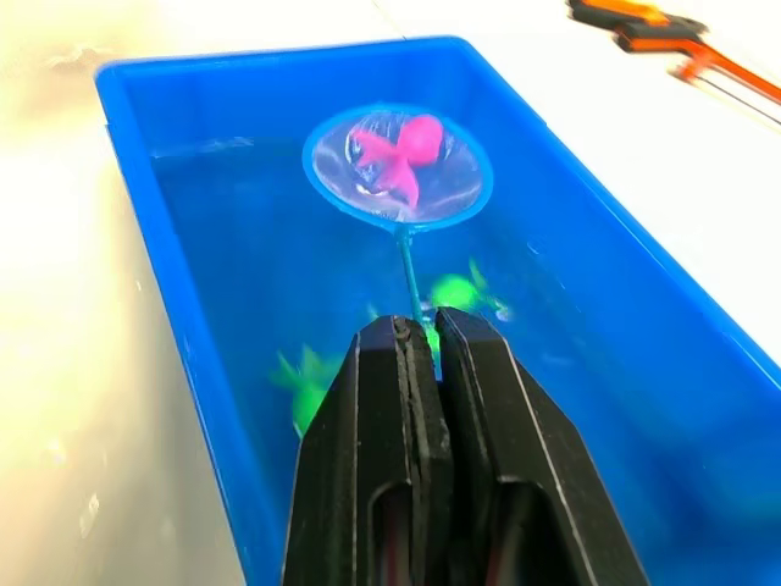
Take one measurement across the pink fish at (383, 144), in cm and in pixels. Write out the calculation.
True size: about 3.3 cm
Opposite edges: (354, 131), (427, 164)
Size in the image = sqrt((427 - 354)^2 + (164 - 131)^2) = 80 px
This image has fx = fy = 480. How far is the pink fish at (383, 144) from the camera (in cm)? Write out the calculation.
Depth = focal length * true size / size in the image = 480 * 3.3 / 80 = 19.8 cm
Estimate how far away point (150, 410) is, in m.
0.213
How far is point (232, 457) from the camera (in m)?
0.129
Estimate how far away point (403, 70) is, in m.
0.278
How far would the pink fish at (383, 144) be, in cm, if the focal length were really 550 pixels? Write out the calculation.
Depth = focal length * true size / size in the image = 550 * 3.3 / 80 = 22.7 cm
